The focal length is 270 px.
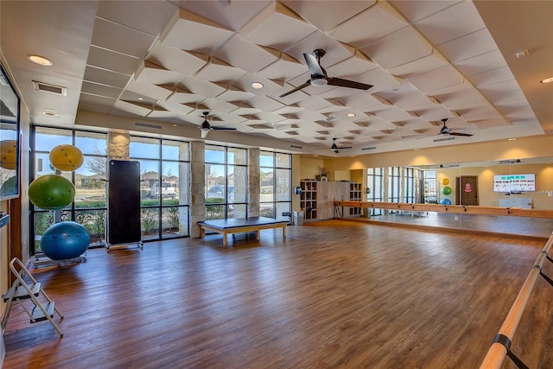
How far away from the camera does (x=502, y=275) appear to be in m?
4.95

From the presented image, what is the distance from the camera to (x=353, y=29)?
3242 millimetres

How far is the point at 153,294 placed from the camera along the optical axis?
413 centimetres

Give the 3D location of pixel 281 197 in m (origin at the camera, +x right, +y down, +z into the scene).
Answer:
(0.21, 0.56, 11.89)

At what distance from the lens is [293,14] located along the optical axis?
3004 mm

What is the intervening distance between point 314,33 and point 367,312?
11.7 ft

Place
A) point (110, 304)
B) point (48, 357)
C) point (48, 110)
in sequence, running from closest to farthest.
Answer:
1. point (48, 357)
2. point (110, 304)
3. point (48, 110)

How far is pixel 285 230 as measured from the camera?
966 cm

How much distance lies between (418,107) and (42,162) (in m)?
8.82

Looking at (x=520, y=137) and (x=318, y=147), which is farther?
(x=318, y=147)

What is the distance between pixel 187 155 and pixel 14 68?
5.46 meters

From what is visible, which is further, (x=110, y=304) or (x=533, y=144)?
(x=533, y=144)

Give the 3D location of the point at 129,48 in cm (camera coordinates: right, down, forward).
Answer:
(-201, -186, 373)

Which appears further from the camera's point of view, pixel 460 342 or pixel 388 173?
pixel 388 173

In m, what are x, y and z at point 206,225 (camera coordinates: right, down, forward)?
(-2.13, 1.23, 8.27)

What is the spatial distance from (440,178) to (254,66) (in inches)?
379

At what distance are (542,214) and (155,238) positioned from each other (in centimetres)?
1164

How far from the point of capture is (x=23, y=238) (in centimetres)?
512

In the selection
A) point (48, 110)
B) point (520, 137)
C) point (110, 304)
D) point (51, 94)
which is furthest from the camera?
point (520, 137)

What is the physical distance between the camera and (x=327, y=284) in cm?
446

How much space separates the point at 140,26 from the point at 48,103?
10.0 ft

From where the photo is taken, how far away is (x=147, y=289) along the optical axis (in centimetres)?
430

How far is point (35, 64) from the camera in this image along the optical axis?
3.39 m
